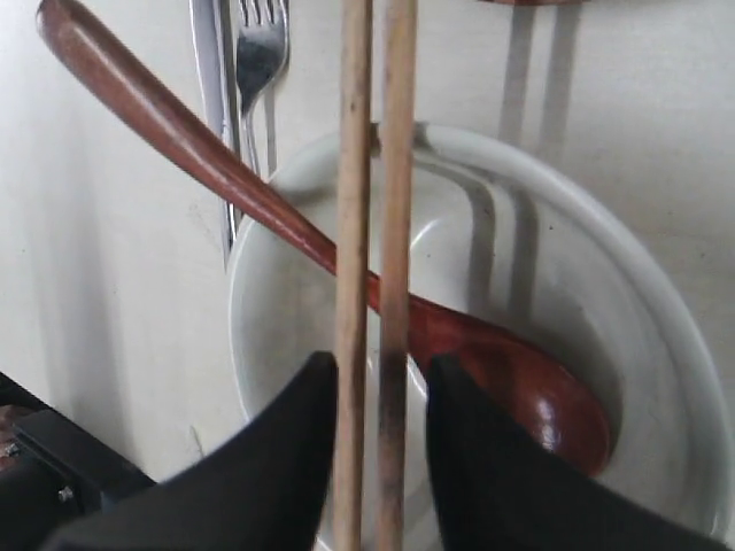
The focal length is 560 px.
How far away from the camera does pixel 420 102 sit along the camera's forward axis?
6.83 inches

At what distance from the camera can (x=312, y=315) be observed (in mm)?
180

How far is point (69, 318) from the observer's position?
0.356 metres

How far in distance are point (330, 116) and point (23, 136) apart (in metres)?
0.241

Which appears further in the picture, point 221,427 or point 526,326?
point 221,427

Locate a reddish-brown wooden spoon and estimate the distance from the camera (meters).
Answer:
[185, 142], 0.135 meters

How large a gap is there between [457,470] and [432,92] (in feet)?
0.380

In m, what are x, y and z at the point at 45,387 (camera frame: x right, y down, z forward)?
(-0.226, 0.095, 0.403)

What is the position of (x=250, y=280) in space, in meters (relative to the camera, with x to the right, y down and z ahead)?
(-0.033, 0.008, 0.163)

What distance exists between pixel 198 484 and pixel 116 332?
28.4cm

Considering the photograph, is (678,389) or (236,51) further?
(236,51)

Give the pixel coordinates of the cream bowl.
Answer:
[643,299]

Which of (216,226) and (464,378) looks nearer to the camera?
(464,378)

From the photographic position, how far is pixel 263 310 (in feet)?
0.556

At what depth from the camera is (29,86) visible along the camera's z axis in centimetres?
32.3

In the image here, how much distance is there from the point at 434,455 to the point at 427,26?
12.0 centimetres

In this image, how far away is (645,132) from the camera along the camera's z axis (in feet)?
0.456

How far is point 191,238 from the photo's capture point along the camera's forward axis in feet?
0.855

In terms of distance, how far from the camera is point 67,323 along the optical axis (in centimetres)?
36.0
